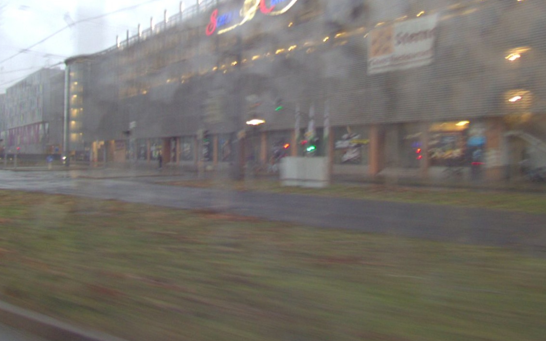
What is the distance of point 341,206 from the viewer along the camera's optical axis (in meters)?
15.9

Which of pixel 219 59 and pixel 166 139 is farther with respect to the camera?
pixel 166 139

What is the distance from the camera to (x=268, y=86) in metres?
57.0

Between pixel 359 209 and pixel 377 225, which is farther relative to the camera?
pixel 359 209

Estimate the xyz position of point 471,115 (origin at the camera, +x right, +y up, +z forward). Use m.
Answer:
(14.87, 4.10, 37.73)

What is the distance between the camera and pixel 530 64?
120 feet

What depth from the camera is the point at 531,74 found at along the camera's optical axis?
36.6 meters

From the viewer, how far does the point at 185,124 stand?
7113 centimetres

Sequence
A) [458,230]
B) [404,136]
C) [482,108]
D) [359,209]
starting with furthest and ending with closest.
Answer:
[404,136]
[482,108]
[359,209]
[458,230]

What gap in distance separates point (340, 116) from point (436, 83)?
10.5 m

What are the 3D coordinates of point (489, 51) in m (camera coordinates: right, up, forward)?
(15.79, 8.54, 36.54)

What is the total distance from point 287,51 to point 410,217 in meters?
43.0

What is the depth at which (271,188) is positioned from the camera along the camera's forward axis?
24550mm

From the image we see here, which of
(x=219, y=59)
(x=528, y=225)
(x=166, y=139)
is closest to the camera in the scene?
(x=528, y=225)

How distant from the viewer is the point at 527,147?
38329 millimetres

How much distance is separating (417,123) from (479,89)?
7425 mm

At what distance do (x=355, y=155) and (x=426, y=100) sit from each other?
8815 mm

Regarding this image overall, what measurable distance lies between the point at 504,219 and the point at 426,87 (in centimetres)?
2914

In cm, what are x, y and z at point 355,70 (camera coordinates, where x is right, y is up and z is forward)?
(778, 927, 4614)

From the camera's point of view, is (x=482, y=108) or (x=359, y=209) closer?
(x=359, y=209)

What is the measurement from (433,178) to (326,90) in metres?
14.6

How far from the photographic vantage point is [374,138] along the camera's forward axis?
45289mm

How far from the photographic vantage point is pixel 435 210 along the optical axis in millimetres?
15143
